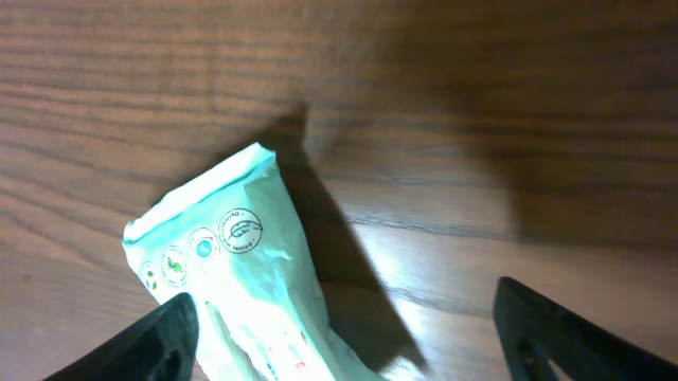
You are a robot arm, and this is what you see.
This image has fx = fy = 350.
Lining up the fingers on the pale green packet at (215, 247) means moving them 1.5 in to the left and 0.3 in up.
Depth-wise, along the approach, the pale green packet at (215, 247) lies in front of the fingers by 0.8 in.
